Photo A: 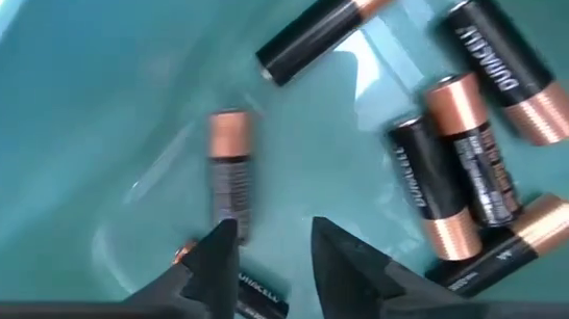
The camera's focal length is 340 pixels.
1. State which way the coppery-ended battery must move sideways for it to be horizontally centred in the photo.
left
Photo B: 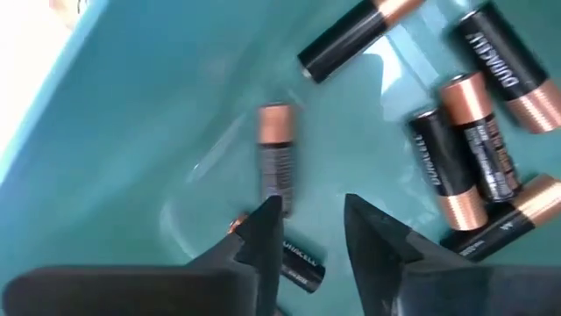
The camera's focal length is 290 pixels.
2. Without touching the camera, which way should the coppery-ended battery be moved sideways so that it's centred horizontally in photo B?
left
